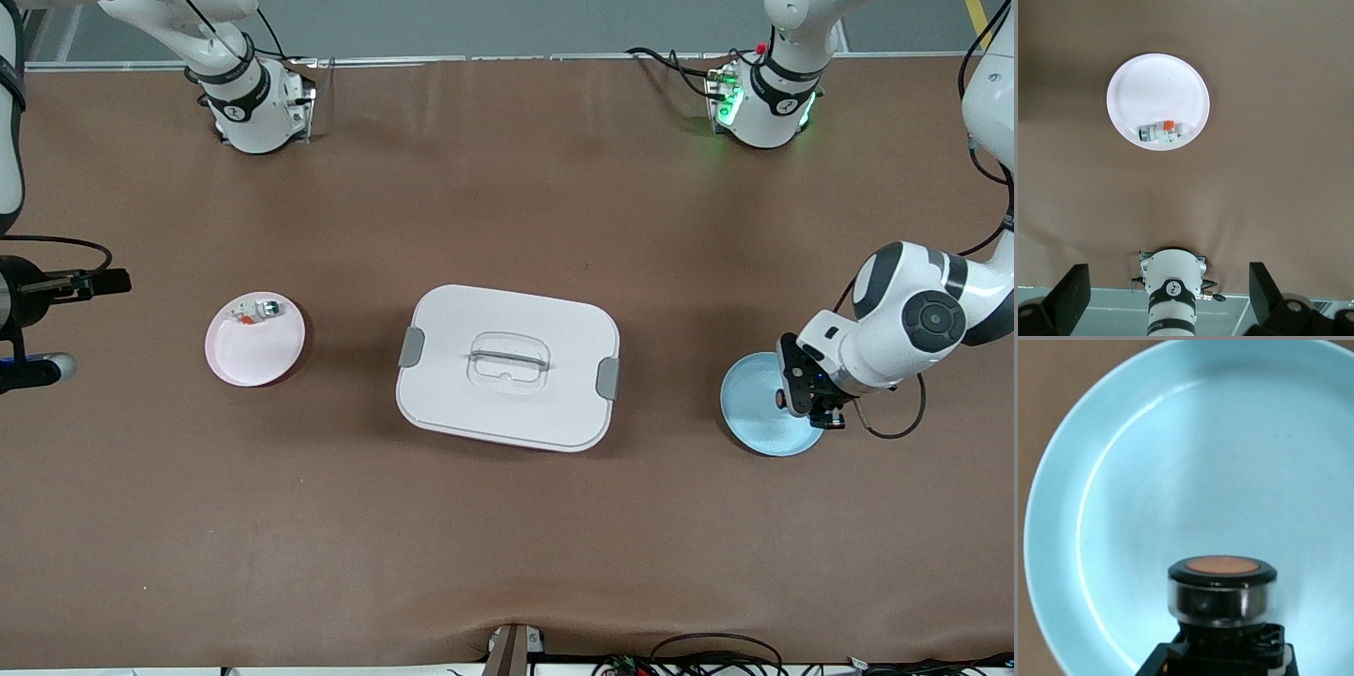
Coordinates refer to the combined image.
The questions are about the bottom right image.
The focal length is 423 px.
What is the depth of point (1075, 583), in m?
0.19
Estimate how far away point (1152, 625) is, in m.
0.19
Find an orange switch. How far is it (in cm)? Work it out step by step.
Location: (1221, 593)
Opposite edges: (1169, 591), (1268, 591)
Apparent span = 1268 − 1169 = 99 px
Physical span ≈ 3.0 cm
Depth = focal length × physical span / apparent span = 423 × 3.0 / 99 = 12.8 cm
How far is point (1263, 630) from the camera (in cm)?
13.8
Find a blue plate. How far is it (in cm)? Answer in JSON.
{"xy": [1343, 463], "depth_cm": 17.9}
